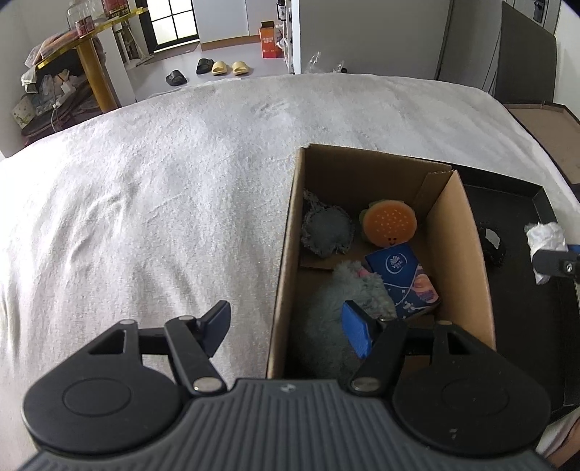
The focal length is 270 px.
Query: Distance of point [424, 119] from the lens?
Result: Approximately 0.418 m.
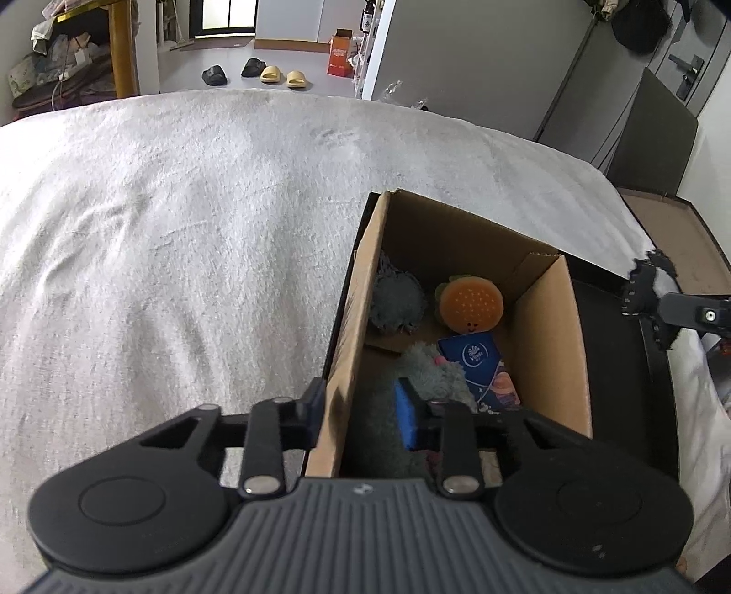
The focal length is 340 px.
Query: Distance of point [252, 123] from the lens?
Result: Approximately 0.431 m.
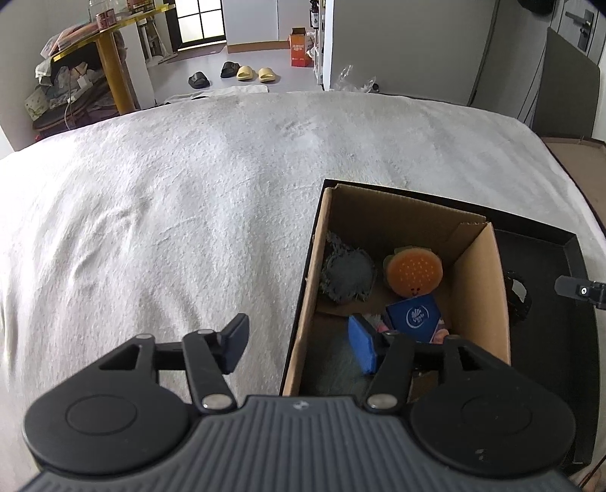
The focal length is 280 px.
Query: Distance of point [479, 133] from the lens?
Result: Approximately 0.452 m.
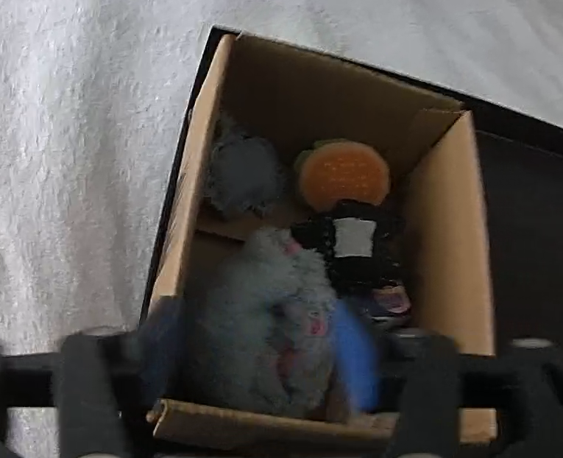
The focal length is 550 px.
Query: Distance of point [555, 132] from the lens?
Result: Approximately 0.414 m.
